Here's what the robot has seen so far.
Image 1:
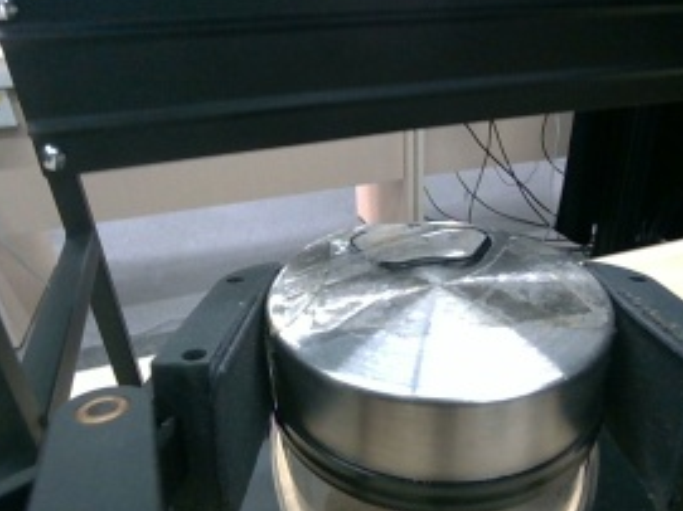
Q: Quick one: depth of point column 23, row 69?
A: approximately 0.19 meters
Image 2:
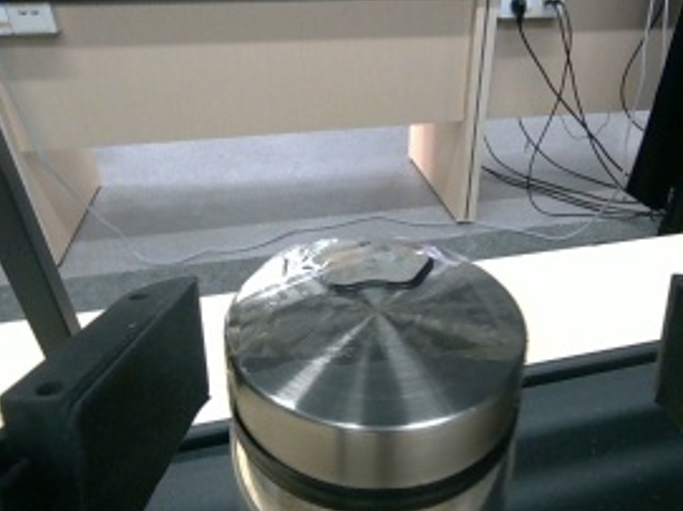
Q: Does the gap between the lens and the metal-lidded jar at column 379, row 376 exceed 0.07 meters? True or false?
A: true
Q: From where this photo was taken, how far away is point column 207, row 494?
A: approximately 0.19 meters
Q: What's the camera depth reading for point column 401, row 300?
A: approximately 0.10 meters
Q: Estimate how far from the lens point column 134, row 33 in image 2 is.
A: approximately 1.29 meters
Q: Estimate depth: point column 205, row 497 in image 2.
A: approximately 0.19 meters
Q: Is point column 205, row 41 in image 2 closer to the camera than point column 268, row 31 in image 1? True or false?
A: false
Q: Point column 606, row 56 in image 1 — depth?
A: approximately 0.26 meters
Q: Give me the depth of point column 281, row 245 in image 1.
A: approximately 2.07 meters
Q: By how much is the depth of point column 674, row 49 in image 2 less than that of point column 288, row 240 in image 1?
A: 0.95 meters
